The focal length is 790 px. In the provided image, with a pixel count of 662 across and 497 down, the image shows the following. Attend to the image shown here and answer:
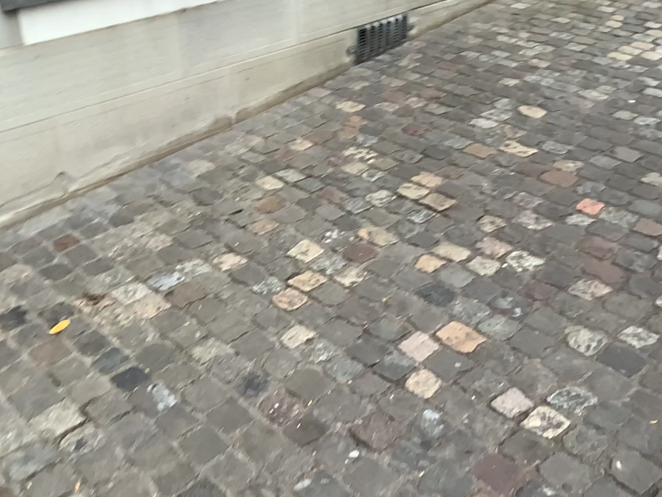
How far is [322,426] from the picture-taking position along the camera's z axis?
1.82m

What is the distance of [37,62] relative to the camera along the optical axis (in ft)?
8.22

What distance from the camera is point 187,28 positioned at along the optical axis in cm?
293

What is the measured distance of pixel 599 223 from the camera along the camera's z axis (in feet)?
8.40

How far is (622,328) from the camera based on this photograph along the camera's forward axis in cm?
212

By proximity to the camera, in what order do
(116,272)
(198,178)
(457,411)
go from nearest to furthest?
(457,411)
(116,272)
(198,178)

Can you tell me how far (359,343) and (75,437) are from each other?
751 mm

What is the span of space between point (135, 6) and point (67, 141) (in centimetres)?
52

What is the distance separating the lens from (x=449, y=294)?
225cm

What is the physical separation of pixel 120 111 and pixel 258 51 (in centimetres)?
69

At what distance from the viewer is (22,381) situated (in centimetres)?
194

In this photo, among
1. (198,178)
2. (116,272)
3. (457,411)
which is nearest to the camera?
(457,411)

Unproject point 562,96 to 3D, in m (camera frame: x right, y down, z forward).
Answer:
(0.96, -0.63, 3.44)

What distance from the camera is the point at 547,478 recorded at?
169cm

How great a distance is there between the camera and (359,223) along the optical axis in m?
2.57

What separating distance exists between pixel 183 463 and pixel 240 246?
2.95 ft

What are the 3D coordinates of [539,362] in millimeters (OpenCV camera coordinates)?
(517, 284, 2006)

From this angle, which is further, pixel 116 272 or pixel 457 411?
pixel 116 272

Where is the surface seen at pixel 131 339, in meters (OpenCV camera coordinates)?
(-0.53, 0.24, 2.08)

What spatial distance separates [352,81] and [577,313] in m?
1.80

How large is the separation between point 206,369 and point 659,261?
4.43 feet
